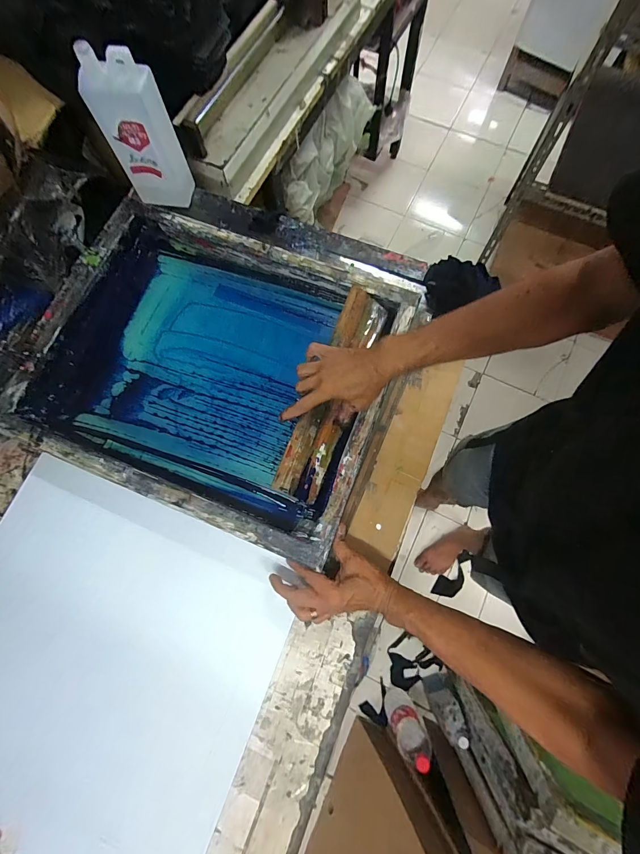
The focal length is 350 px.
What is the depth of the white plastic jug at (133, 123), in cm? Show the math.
Edge pixels: (84, 40), (168, 207)
True span ≈ 30.5 cm
Apparent span = √((168 - 84)² + (207 - 40)²) = 187 px
Depth = focal length × true span / apparent span = 350 × 30.5 / 187 = 57.1 cm
